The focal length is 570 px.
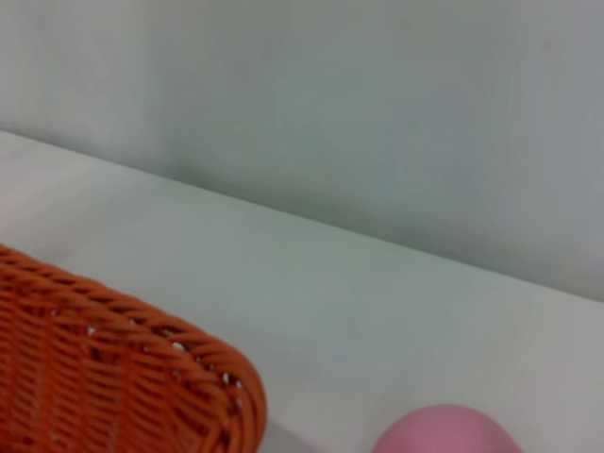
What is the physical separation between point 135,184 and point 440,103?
28.2cm

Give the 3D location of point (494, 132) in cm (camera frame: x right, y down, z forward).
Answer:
(10.6, -5.4, 32.6)

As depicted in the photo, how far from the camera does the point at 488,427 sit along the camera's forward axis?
25.5cm

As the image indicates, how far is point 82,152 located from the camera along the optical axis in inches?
22.57

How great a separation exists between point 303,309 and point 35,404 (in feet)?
0.493

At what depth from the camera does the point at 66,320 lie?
219 millimetres

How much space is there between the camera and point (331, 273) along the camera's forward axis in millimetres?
368

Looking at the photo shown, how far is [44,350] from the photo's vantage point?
23.3 cm

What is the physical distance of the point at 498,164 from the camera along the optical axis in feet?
1.101

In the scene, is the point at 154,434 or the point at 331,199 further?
the point at 331,199

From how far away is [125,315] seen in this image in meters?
0.202

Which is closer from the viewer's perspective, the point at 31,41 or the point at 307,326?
the point at 307,326

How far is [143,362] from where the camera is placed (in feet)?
0.641

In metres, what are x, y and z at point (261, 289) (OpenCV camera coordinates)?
(-0.029, 0.039, 0.360)

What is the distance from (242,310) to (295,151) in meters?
0.131

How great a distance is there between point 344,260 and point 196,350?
20.8 cm
